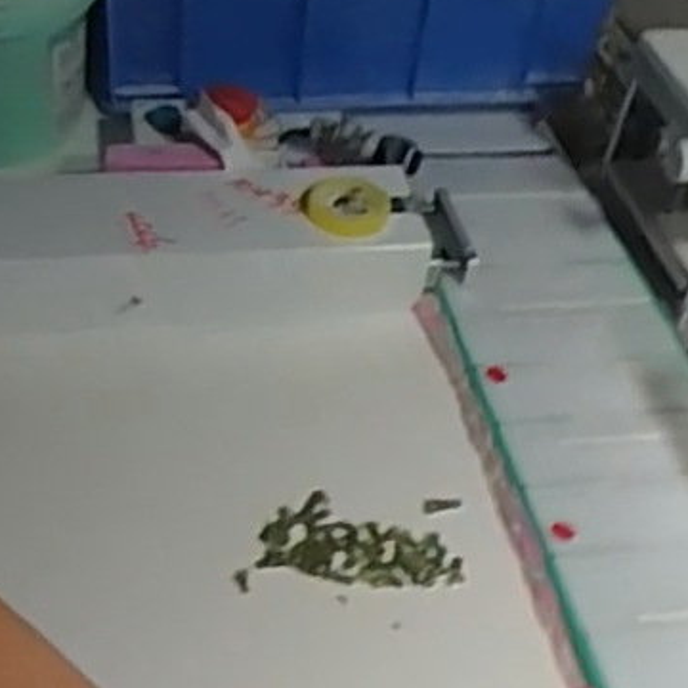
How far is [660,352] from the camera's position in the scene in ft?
2.017

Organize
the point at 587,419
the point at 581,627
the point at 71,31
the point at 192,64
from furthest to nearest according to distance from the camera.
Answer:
the point at 192,64 → the point at 71,31 → the point at 587,419 → the point at 581,627

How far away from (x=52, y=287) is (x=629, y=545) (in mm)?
291

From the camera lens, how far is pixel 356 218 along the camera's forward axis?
59.1cm

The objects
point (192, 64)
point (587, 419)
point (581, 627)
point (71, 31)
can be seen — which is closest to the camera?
point (581, 627)

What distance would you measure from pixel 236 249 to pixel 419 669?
0.217m

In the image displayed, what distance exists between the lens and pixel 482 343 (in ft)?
1.967

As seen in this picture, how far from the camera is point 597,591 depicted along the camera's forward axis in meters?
0.498

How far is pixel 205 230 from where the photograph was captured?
57.2 centimetres

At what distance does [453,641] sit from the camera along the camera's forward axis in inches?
18.94

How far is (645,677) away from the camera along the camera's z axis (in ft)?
1.542

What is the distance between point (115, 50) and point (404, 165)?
187 mm

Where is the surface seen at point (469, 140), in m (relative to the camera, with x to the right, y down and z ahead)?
(0.082, -0.134, 0.767)

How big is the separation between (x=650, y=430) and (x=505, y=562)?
11.1 cm

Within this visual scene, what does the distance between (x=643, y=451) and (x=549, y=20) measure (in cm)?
32.2

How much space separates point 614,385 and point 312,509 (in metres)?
0.170

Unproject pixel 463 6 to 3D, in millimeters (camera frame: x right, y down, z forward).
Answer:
(74, -210, 724)

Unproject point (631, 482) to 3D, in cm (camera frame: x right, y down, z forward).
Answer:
(13.1, 6.3, 54.3)

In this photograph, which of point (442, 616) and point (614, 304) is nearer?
point (442, 616)

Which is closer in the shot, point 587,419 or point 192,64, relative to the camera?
point 587,419

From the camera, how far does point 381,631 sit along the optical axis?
0.480 meters

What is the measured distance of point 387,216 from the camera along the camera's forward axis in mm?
593
